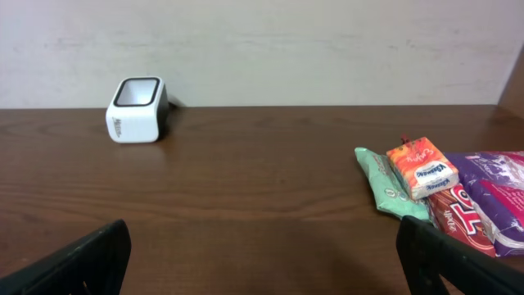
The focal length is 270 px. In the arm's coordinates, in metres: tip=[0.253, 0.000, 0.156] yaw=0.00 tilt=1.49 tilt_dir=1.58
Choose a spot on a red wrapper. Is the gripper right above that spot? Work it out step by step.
Red wrapper: at (455, 218)
Spot straight below the gripper: below the image
Offset right in the image ≈ 0.202 m
Offset up in the image ≈ 0.144 m
Image right, in the arm's axes = (cos(yaw), sin(yaw)) = (cos(0.00), sin(0.00)) = (1.000, 0.000)
Image up, in the arm's axes = (-sin(yaw), cos(yaw)) = (0.000, 1.000)
Move = offset right * image right + offset up * image up = 0.202 * (1.000, 0.000) + 0.144 * (0.000, 1.000) = (0.202, 0.144) m
Goal = tip + move = (0.253, 0.000) + (0.202, 0.144) = (0.455, 0.144) m
Length of the move = sqrt(0.202^2 + 0.144^2) = 0.248 m
Lined up (within 0.02 m)? 0.248 >= 0.02, so no
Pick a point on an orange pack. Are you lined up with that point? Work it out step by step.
Orange pack: at (424, 170)
Spot straight below the gripper: below the image
Offset right in the image ≈ 0.188 m
Offset up in the image ≈ 0.193 m
Image right, in the arm's axes = (cos(yaw), sin(yaw)) = (cos(0.00), sin(0.00)) = (1.000, 0.000)
Image up, in the arm's axes = (-sin(yaw), cos(yaw)) = (0.000, 1.000)
Move = offset right * image right + offset up * image up = 0.188 * (1.000, 0.000) + 0.193 * (0.000, 1.000) = (0.188, 0.193) m
Goal = tip + move = (0.253, 0.000) + (0.188, 0.193) = (0.441, 0.193) m
Length of the move = sqrt(0.188^2 + 0.193^2) = 0.269 m
Lined up (within 0.02 m)? 0.269 >= 0.02, so no
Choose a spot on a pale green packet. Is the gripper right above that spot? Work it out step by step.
Pale green packet: at (394, 201)
Spot straight below the gripper: below the image
Offset right in the image ≈ 0.152 m
Offset up in the image ≈ 0.177 m
Image right, in the arm's axes = (cos(yaw), sin(yaw)) = (cos(0.00), sin(0.00)) = (1.000, 0.000)
Image up, in the arm's axes = (-sin(yaw), cos(yaw)) = (0.000, 1.000)
Move = offset right * image right + offset up * image up = 0.152 * (1.000, 0.000) + 0.177 * (0.000, 1.000) = (0.152, 0.177) m
Goal = tip + move = (0.253, 0.000) + (0.152, 0.177) = (0.405, 0.177) m
Length of the move = sqrt(0.152^2 + 0.177^2) = 0.233 m
Lined up (within 0.02 m)? 0.233 >= 0.02, so no
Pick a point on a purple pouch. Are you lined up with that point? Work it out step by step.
Purple pouch: at (490, 169)
Spot straight below the gripper: below the image
Offset right in the image ≈ 0.270 m
Offset up in the image ≈ 0.199 m
Image right, in the arm's axes = (cos(yaw), sin(yaw)) = (cos(0.00), sin(0.00)) = (1.000, 0.000)
Image up, in the arm's axes = (-sin(yaw), cos(yaw)) = (0.000, 1.000)
Move = offset right * image right + offset up * image up = 0.270 * (1.000, 0.000) + 0.199 * (0.000, 1.000) = (0.270, 0.199) m
Goal = tip + move = (0.253, 0.000) + (0.270, 0.199) = (0.523, 0.199) m
Length of the move = sqrt(0.270^2 + 0.199^2) = 0.335 m
Lined up (within 0.02 m)? 0.335 >= 0.02, so no
